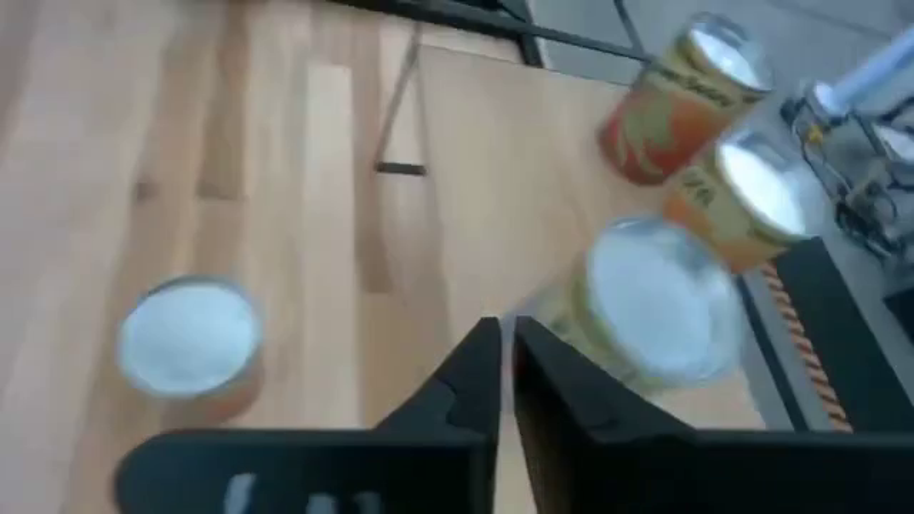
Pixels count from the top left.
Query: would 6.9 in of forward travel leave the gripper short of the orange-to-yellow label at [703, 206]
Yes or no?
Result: No
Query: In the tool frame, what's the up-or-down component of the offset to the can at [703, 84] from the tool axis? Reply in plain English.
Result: The tool-frame vertical offset from the gripper line to the can at [703, 84] comes out to 2.2 in up.
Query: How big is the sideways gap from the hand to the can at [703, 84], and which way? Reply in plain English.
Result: The lateral shift required before the jaws line up with the can at [703, 84] is 5.3 in to the right.
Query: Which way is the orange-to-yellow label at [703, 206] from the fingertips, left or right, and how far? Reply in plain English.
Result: To line the gripper up with the orange-to-yellow label at [703, 206], it needs to move 4.5 in to the right.
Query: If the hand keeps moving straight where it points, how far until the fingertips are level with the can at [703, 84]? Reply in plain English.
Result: For the fingertips to be even with the can at [703, 84], the arm must advance 7.8 in.
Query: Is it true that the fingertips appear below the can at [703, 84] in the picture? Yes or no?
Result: Yes.
